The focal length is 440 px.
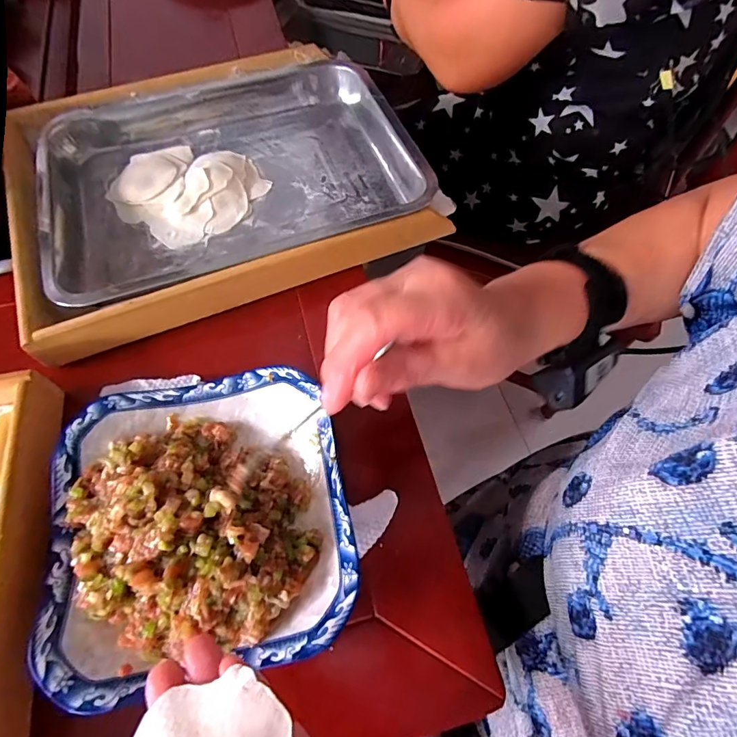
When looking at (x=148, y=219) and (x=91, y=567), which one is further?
(x=148, y=219)

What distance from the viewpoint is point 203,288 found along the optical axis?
35.8cm

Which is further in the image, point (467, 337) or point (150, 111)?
point (150, 111)

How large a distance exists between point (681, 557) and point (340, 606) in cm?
17.4

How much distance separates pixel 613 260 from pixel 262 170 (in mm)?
355

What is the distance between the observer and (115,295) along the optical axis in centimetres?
34.8

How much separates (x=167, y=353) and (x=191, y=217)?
14.4 cm

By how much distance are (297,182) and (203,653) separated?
0.411 m

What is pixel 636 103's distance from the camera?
0.536 metres

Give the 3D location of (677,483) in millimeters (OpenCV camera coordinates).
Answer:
(135, 50, 192)

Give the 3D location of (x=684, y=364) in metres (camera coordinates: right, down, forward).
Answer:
(0.189, -0.003, 0.261)

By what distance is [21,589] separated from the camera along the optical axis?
0.268 metres

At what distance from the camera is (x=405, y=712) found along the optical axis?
267mm

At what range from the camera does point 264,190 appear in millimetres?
449

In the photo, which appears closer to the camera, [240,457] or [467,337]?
[467,337]

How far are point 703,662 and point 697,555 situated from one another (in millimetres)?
40

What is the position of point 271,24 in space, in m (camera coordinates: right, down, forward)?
(-0.148, -0.522, 0.661)

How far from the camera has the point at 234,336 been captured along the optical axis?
1.247ft

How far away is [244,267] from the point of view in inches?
14.34

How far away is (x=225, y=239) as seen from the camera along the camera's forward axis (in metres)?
0.422

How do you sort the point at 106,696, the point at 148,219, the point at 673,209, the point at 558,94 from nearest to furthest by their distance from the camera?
the point at 106,696 < the point at 673,209 < the point at 148,219 < the point at 558,94

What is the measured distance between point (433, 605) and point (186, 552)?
159 mm

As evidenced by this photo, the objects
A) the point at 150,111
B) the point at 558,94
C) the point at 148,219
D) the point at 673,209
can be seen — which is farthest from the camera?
the point at 558,94
